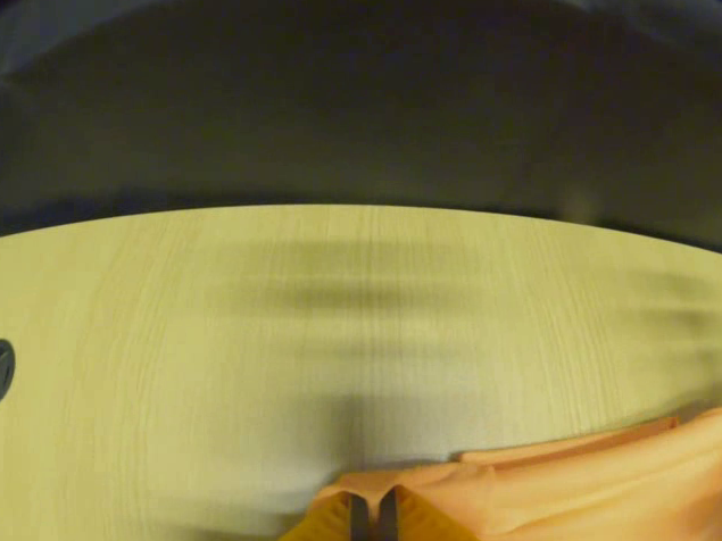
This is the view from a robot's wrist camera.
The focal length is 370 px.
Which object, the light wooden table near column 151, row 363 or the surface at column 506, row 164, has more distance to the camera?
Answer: the surface at column 506, row 164
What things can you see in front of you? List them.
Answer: I can see a pale wooden table, some orange cloth, my gripper's fingertips, a small dark object at the left edge and a large dark area at the top.
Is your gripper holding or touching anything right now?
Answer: Yes, my gripper's fingers are at the edge of a piece of orange fabric and seem to be touching it.
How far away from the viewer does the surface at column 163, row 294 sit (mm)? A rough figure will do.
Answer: 247 millimetres
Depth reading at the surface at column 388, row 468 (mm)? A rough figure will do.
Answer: 178 millimetres
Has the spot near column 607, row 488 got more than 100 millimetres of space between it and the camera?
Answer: yes
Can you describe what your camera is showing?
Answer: The picture shows a pale wood-grain surface with orange cloth at the bottom right by the gripper's yellow-orange fingertips, a wide dark area across the top, and a small dark object at the left edge.
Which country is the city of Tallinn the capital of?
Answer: Tallinn is the capital of Estonia.
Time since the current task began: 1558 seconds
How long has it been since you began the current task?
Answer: 1558 seconds
